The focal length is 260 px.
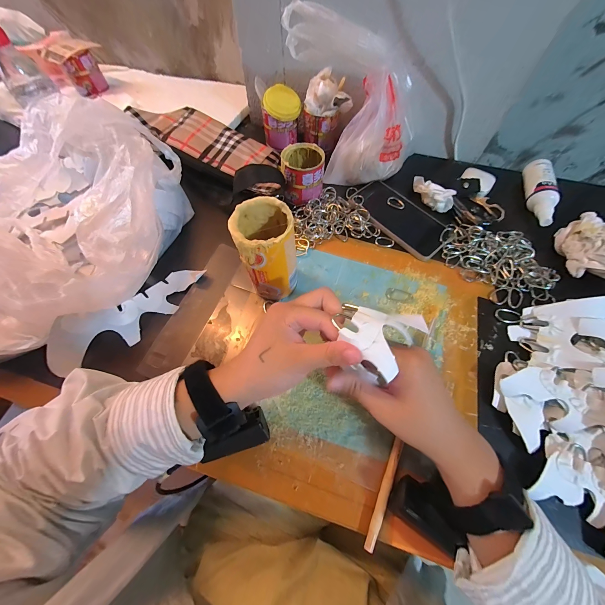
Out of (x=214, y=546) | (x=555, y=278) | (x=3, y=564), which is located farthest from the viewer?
(x=555, y=278)

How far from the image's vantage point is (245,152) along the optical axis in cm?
47.0

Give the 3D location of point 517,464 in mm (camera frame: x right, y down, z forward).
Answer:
(224, 169, 271)

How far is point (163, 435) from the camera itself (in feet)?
0.711

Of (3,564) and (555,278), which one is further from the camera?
(555,278)

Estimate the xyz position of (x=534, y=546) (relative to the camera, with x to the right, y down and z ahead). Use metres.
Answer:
(0.165, 0.174, 0.185)

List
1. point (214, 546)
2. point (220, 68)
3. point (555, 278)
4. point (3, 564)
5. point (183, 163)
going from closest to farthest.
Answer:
point (3, 564) → point (214, 546) → point (555, 278) → point (183, 163) → point (220, 68)

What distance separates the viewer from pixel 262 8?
0.403 meters

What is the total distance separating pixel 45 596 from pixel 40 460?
0.090 metres

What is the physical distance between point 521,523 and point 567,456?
139mm

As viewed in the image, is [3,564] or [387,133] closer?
[3,564]

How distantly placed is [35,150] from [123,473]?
48.3 centimetres

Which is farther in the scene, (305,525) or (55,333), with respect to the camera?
(305,525)

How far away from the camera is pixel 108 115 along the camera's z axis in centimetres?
38.6

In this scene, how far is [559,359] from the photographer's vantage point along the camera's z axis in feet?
1.001

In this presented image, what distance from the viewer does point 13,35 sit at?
2.073ft

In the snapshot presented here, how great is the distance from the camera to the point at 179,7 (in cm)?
53.0

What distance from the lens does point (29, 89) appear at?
0.452 meters

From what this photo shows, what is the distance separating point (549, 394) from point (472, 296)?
0.140m

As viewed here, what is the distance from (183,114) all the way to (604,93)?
753 millimetres

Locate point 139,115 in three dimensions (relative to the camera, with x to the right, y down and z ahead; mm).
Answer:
(-302, -346, 481)

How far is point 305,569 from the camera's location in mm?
304

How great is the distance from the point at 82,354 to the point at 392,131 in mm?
527
